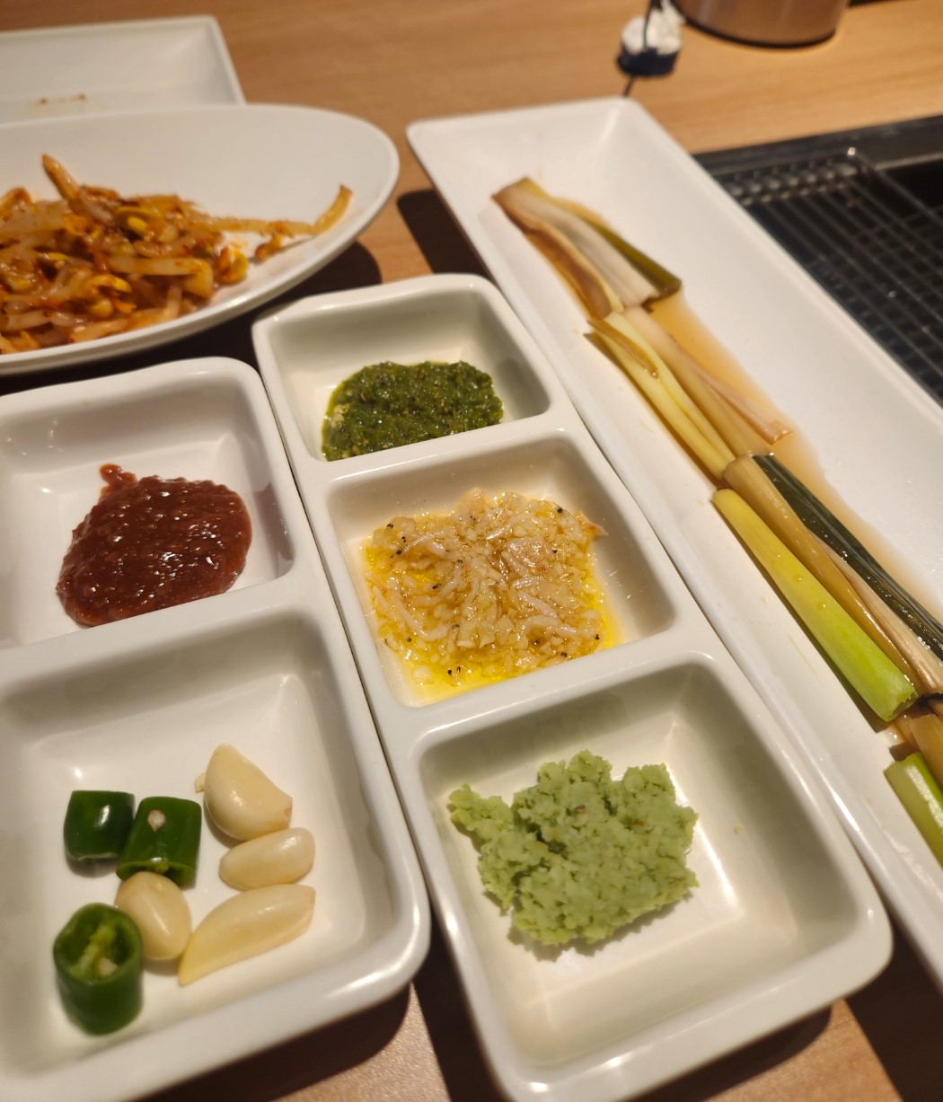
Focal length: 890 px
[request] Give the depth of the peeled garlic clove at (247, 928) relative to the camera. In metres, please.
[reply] The peeled garlic clove at (247, 928) sits about 0.153 metres away.
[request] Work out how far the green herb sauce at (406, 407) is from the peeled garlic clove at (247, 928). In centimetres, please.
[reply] Around 12.6 centimetres.
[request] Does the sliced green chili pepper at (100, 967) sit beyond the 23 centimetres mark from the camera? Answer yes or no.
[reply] No.
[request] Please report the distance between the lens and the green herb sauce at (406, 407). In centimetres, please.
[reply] I'd estimate 22.4 centimetres.
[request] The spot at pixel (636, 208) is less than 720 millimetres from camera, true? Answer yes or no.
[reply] Yes.
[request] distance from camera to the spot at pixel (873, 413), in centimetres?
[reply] Somewhere near 23.1 centimetres.
